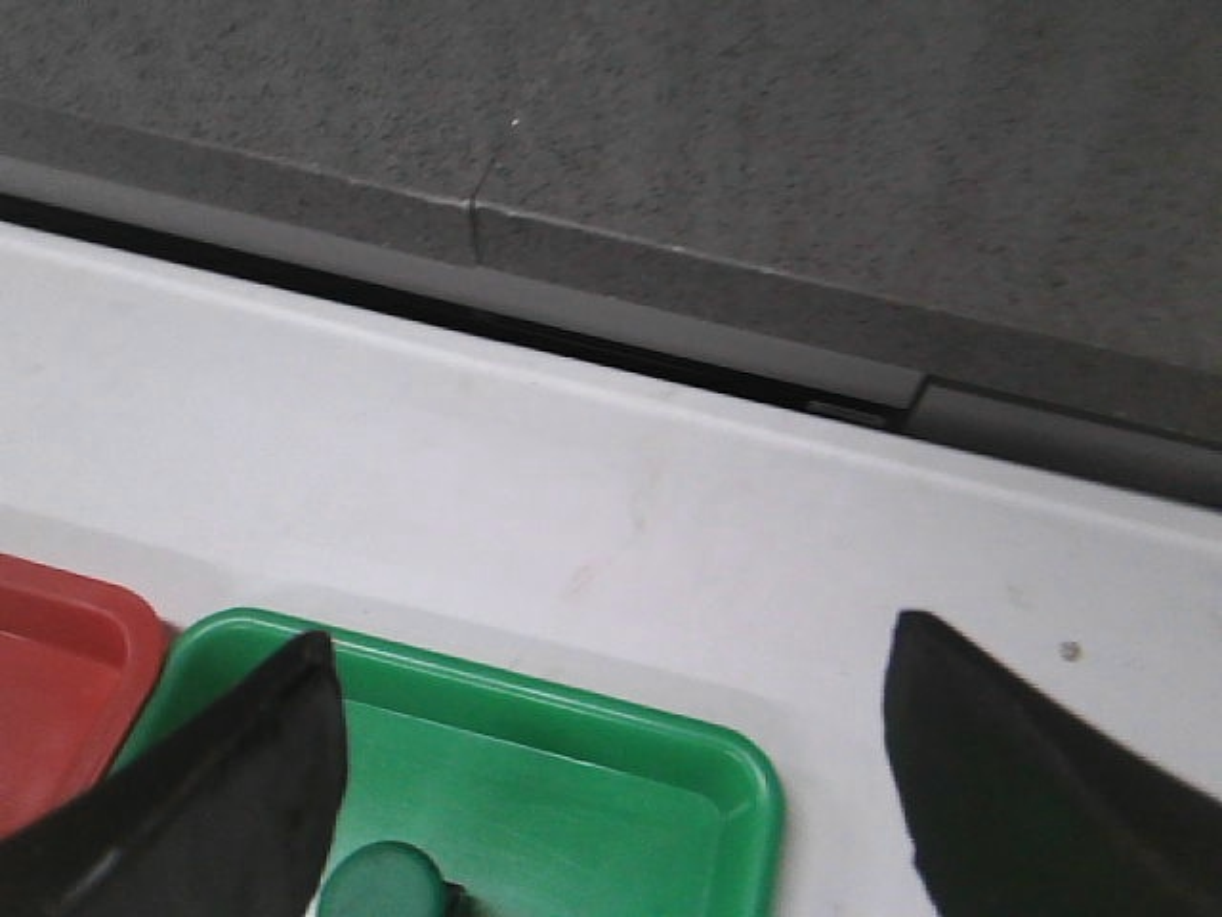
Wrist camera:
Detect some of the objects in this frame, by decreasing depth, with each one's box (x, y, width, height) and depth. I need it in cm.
red plastic tray: [0, 554, 168, 283]; 39.6 cm
green plastic tray: [118, 609, 665, 308]; 37.1 cm

